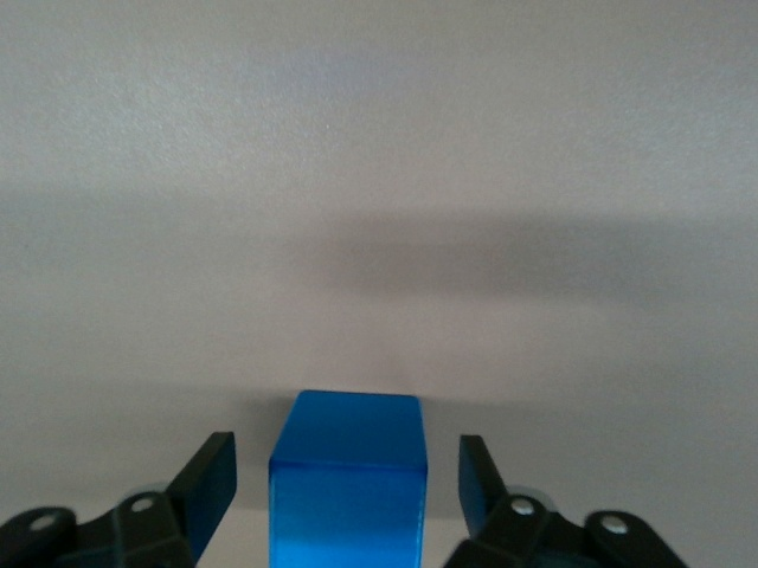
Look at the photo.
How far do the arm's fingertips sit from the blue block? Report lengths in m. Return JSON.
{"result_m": 0.026}

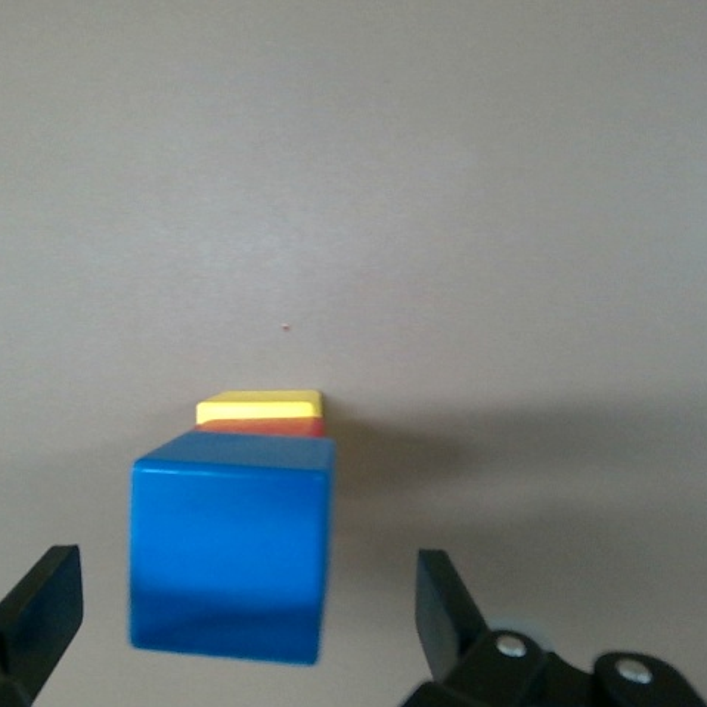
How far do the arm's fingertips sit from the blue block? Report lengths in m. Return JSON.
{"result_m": 0.030}

